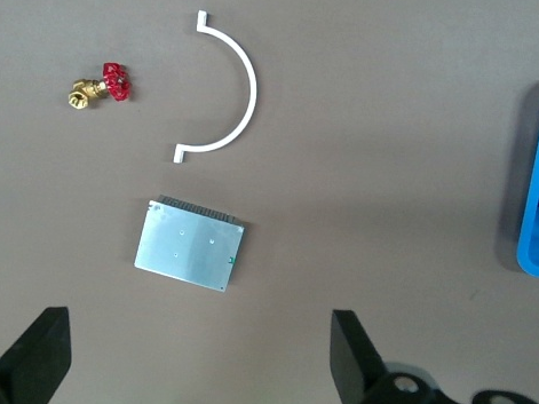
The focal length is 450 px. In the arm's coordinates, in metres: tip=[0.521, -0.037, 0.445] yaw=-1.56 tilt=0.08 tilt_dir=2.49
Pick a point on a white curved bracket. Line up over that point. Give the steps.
White curved bracket: at (182, 149)
Going straight down, the gripper lands at: (237, 161)
Error right in the picture ≈ -0.071 m
Error up in the picture ≈ 0.021 m
Picture right, in the arm's axes = (cos(yaw), sin(yaw)) = (cos(-1.56), sin(-1.56)) = (0.011, -1.000)
Picture up, in the arm's axes = (-sin(yaw), cos(yaw)) = (1.000, 0.011)
Move = error right × picture right + error up × picture up = -0.071 × (0.011, -1.000) + 0.021 × (1.000, 0.011) = (0.020, 0.071) m
Goal = tip + move = (0.521, -0.037) + (0.020, 0.071) = (0.541, 0.034) m
Length of the move = √(0.020² + 0.071²) = 0.074 m
Lined up before the move (within 0.02 m)? 0.074 ≥ 0.02, so no
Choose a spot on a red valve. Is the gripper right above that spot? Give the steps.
Red valve: at (116, 80)
Going straight down, the gripper lands at: (237, 161)
Error right in the picture ≈ -0.150 m
Error up in the picture ≈ 0.111 m
Picture right, in the arm's axes = (cos(yaw), sin(yaw)) = (cos(-1.56), sin(-1.56)) = (0.011, -1.000)
Picture up, in the arm's axes = (-sin(yaw), cos(yaw)) = (1.000, 0.011)
Move = error right × picture right + error up × picture up = -0.150 × (0.011, -1.000) + 0.111 × (1.000, 0.011) = (0.109, 0.151) m
Goal = tip + move = (0.521, -0.037) + (0.109, 0.151) = (0.630, 0.114) m
Length of the move = √(0.109² + 0.151²) = 0.186 m
Lined up (within 0.02 m)? 0.186 ≥ 0.02, so no
